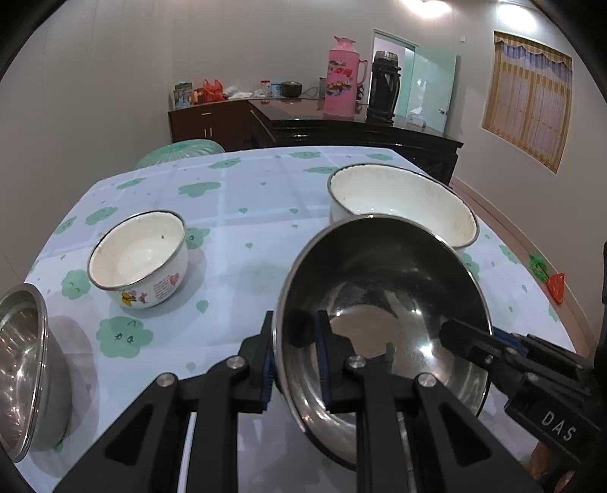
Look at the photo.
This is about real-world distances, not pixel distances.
The straight-line distance between point (241, 235) and point (324, 360) is 7.7in.
Between point (491, 253) and point (313, 193), the distance is 11.0in.
Point (285, 167) lies at roughly 15.7in from the camera.
Point (467, 131) is at a depth of 79.0in.
Point (241, 235) and point (181, 275) differ in depth, and the closer of them is point (181, 275).
